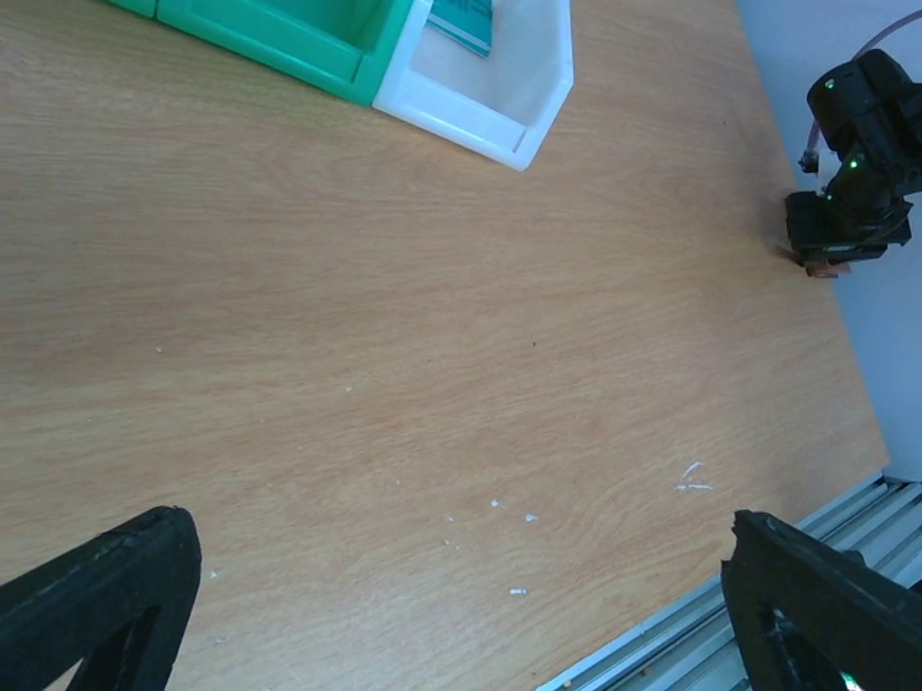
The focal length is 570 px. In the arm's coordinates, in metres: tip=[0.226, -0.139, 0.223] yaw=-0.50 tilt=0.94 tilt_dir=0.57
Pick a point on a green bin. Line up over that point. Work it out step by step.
Green bin: at (334, 43)
Where the gripper would land: (214, 533)
Gap right in the picture ≈ 0.018 m
Gap up in the picture ≈ 0.272 m
Picture right, in the arm's axes = (cos(yaw), sin(yaw)) = (cos(-0.50), sin(-0.50)) = (0.878, -0.479)
Picture up, in the arm's axes = (-sin(yaw), cos(yaw)) = (0.479, 0.878)
Move = gap right × picture right + gap up × picture up = 0.018 × (0.878, -0.479) + 0.272 × (0.479, 0.878) = (0.146, 0.230) m
Goal = tip + move = (0.226, -0.139) + (0.146, 0.230) = (0.372, 0.091) m
Distance to move = √(0.146² + 0.230²) = 0.272 m
Lined up before moving (within 0.02 m)? 0.272 ≥ 0.02, so no
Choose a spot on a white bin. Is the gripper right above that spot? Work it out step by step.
White bin: at (481, 108)
Where the gripper would land: (214, 533)
Gap right in the picture ≈ 0.120 m
Gap up in the picture ≈ 0.272 m
Picture right, in the arm's axes = (cos(yaw), sin(yaw)) = (cos(-0.50), sin(-0.50)) = (0.878, -0.479)
Picture up, in the arm's axes = (-sin(yaw), cos(yaw)) = (0.479, 0.878)
Move = gap right × picture right + gap up × picture up = 0.120 × (0.878, -0.479) + 0.272 × (0.479, 0.878) = (0.236, 0.181) m
Goal = tip + move = (0.226, -0.139) + (0.236, 0.181) = (0.462, 0.042) m
Distance to move = √(0.236² + 0.181²) = 0.297 m
Lined up (within 0.02 m)? 0.297 ≥ 0.02, so no
